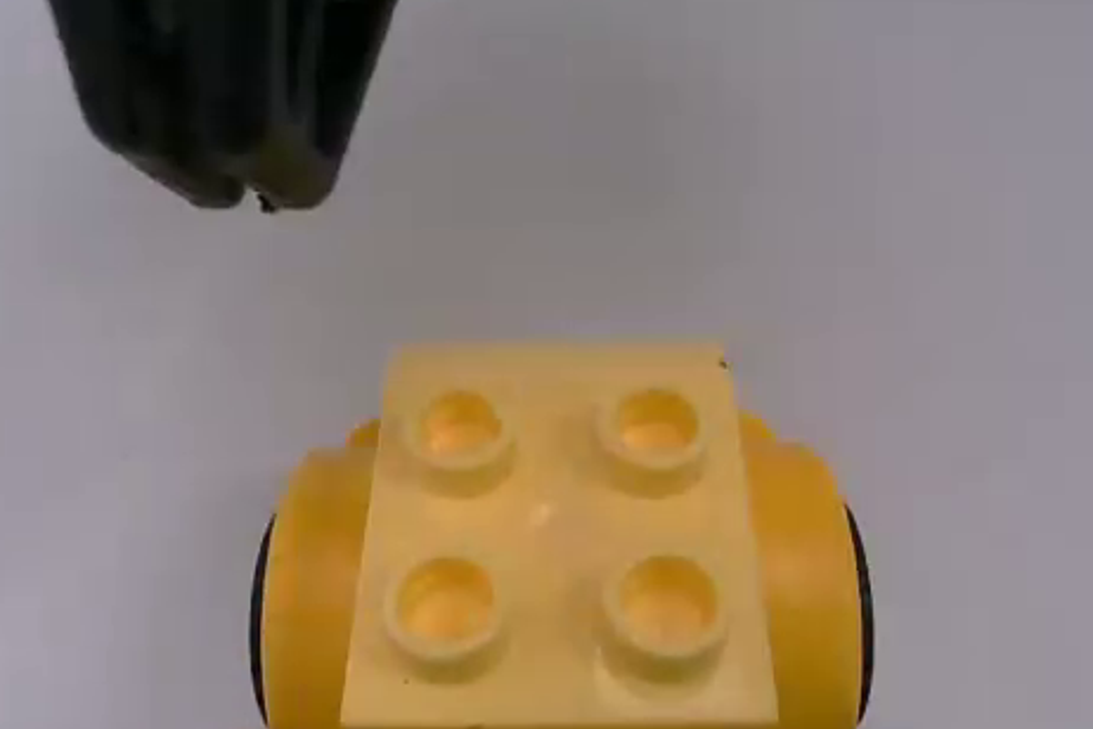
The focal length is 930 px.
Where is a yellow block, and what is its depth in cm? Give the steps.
Location: (559, 623)
Edge pixels: (363, 563), (755, 563)
Span in pixels = 755 - 363 = 392 px
Real span ~ 3.3 cm
Distance = focal length * real span / span in pixels = 930 * 3.3 / 392 = 7.8 cm
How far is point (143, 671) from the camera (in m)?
0.12
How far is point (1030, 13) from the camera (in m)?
0.18
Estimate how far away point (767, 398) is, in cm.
13.5
